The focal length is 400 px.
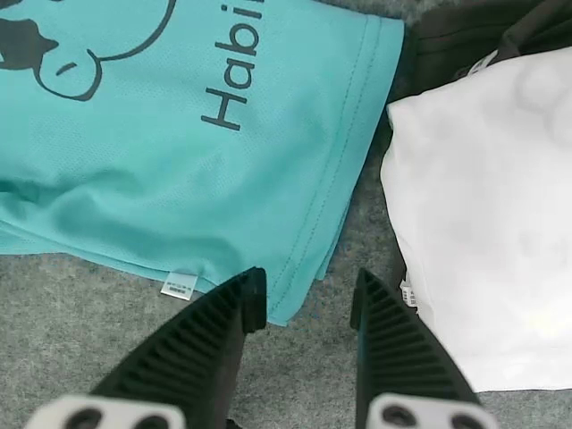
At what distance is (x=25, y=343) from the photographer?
0.236 metres

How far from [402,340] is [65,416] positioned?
71 millimetres

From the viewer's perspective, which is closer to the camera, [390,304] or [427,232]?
[390,304]

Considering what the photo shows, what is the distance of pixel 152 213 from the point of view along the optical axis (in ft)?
0.675

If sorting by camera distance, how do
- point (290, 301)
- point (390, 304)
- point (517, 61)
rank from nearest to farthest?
point (390, 304), point (517, 61), point (290, 301)

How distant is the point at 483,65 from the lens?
180mm

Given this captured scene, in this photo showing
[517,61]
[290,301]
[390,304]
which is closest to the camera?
[390,304]

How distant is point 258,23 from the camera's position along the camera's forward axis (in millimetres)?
187

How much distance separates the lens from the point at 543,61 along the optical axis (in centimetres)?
16.5

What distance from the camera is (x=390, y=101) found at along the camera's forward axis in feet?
0.651

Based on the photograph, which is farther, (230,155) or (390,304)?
(230,155)

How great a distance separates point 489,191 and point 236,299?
0.126 meters

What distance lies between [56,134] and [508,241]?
0.217 m

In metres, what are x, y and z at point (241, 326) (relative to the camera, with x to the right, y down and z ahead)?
(-0.012, 0.033, 0.116)

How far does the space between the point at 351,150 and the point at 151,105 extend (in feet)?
0.323

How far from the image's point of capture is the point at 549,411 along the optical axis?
25.5 centimetres

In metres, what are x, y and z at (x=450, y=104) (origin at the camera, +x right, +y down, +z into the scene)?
(0.071, -0.045, 0.172)

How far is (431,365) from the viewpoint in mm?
88

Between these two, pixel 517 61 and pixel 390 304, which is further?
pixel 517 61

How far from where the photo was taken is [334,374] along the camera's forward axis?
245mm

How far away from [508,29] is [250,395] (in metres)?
0.240

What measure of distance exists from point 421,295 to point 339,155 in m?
0.079

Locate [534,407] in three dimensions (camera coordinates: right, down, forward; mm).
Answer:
(159, 123, 254)
